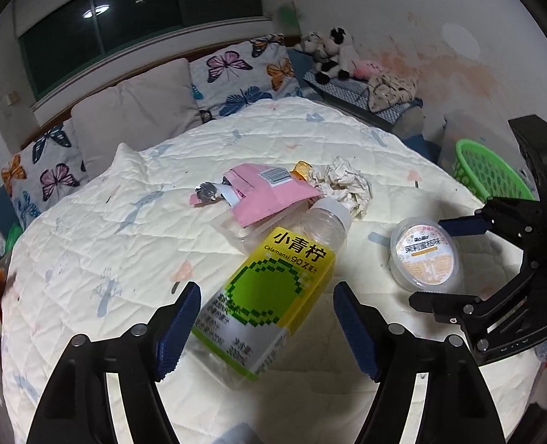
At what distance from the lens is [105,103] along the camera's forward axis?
66.3cm

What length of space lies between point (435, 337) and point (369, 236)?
0.384ft

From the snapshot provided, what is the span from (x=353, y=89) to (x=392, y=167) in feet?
3.155

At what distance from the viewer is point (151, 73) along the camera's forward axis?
711mm

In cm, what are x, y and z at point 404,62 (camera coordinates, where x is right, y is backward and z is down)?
(67.4, -79.1, -81.0)

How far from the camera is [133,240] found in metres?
0.225

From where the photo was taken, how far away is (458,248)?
0.184 metres

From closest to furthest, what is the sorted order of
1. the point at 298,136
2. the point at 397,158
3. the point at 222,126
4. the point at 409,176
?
the point at 409,176 → the point at 397,158 → the point at 298,136 → the point at 222,126

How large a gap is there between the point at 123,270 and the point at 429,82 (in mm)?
1292

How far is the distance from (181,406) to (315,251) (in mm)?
156

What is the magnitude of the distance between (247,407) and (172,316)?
0.333 ft

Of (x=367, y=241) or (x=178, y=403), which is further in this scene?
(x=367, y=241)

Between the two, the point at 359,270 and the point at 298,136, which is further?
the point at 298,136

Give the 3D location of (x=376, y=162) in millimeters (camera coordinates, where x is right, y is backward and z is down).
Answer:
(144, -286, -83)

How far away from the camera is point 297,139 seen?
0.335 meters

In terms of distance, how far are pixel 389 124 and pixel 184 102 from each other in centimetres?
92.3

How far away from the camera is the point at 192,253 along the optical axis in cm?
21.0

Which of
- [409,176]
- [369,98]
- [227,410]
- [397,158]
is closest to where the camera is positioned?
[227,410]

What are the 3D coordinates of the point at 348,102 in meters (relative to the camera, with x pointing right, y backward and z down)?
(0.392, -1.019, -0.625)

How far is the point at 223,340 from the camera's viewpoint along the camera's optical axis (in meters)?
0.112

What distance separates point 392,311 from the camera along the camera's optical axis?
0.517 feet

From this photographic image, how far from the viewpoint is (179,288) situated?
0.185 meters

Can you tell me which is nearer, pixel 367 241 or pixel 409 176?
pixel 367 241
